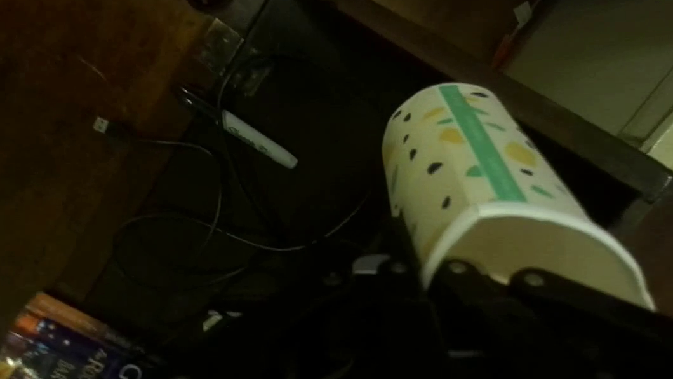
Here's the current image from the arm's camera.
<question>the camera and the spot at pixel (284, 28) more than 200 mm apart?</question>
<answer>Yes.</answer>
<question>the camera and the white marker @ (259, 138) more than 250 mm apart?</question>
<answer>Yes.</answer>
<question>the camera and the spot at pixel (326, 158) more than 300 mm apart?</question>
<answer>Yes.</answer>
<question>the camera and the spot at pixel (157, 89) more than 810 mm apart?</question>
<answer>No.</answer>
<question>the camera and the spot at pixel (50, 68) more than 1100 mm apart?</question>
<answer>No.</answer>
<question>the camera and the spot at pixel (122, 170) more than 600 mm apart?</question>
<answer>No.</answer>
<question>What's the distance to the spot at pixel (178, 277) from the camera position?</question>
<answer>Around 507 mm.</answer>
